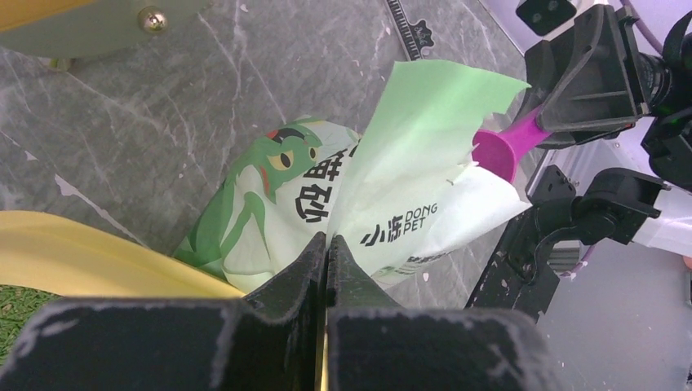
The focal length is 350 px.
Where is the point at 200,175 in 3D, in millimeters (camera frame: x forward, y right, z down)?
(352, -145, -22)

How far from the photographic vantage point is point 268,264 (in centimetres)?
25.6

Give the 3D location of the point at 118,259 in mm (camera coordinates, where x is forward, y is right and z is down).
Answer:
(231, -150, 41)

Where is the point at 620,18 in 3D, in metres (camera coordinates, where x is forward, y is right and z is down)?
(0.277, 0.219, -0.143)

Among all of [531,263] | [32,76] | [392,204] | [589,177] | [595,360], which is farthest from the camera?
[589,177]

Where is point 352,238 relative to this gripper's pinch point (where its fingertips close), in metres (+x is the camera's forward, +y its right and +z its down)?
(0.008, 0.010, 0.001)

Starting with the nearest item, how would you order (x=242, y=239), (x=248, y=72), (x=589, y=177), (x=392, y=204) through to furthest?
(x=392, y=204) < (x=242, y=239) < (x=248, y=72) < (x=589, y=177)

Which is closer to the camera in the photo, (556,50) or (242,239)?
(242,239)

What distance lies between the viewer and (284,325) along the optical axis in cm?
4.5

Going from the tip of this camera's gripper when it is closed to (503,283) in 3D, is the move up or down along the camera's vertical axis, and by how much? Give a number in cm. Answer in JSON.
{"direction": "down", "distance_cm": 10.3}

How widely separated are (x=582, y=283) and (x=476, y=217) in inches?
19.27

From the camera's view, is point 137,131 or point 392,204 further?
point 137,131

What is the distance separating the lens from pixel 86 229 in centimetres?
23.5

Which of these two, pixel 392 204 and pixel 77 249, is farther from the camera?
pixel 77 249

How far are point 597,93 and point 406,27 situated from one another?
28.6cm

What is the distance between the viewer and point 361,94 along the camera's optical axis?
0.45 meters

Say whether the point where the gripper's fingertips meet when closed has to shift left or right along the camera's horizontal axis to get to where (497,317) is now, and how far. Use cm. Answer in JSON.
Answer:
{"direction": "right", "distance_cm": 2.1}

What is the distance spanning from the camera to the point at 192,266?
0.26 metres

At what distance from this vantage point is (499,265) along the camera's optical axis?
1.628 ft

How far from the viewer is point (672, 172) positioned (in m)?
0.34

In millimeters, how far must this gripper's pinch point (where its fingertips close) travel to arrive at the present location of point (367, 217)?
21

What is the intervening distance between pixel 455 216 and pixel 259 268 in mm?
143

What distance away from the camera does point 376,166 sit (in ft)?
0.50

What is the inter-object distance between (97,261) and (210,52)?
0.847 feet

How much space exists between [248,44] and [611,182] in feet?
1.54

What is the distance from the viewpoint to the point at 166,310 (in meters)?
0.03

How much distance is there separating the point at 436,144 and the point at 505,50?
0.53 m
